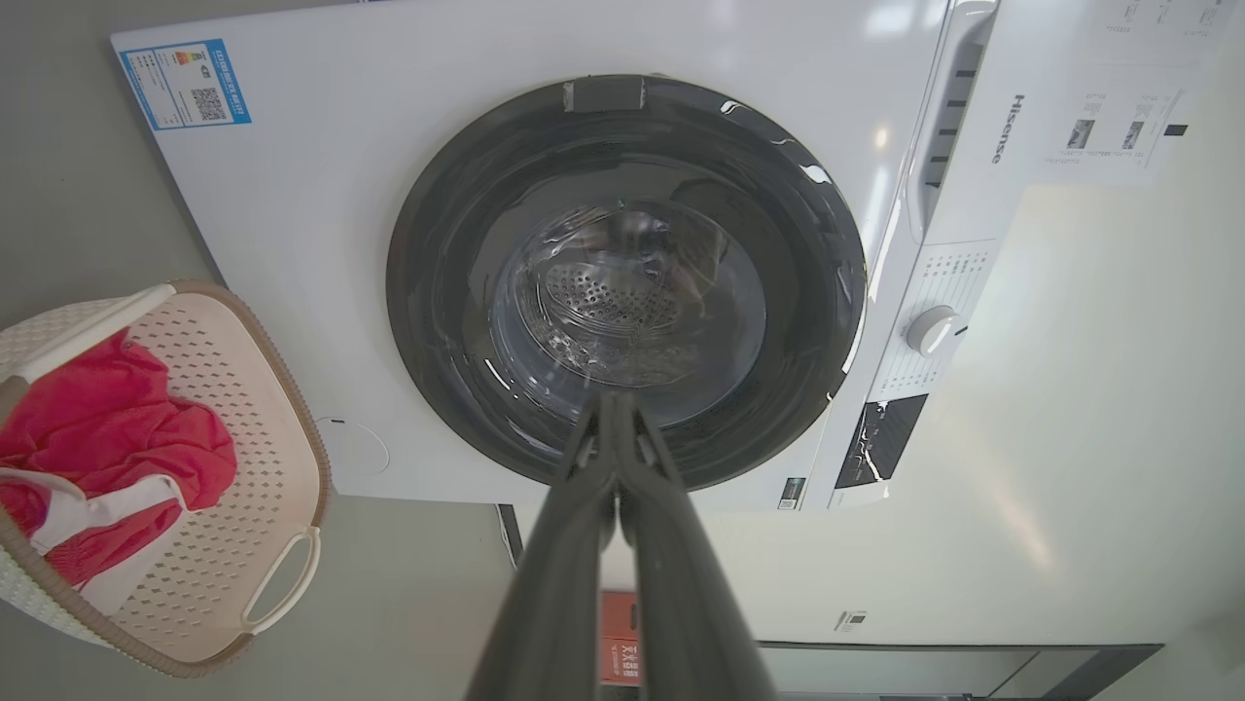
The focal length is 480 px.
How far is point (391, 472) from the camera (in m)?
0.72
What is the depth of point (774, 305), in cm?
53.7
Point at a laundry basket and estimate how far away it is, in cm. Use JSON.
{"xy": [183, 626], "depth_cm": 42.0}
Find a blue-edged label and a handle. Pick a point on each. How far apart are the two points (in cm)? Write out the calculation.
Blue-edged label: pixel (183, 79), depth ≈ 45.1 cm
Handle: pixel (253, 626), depth ≈ 43.8 cm
Offset in the image plane ≈ 54.2 cm
Depth offset = 45.1 − 43.8 = 1.3 cm
Distance = √(offset in the image plane² + depth offset²) = √(54.2² + 1.3²) = 54.2 cm
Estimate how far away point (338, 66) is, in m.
0.44
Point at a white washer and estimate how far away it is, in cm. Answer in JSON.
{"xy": [326, 95], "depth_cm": 45.2}
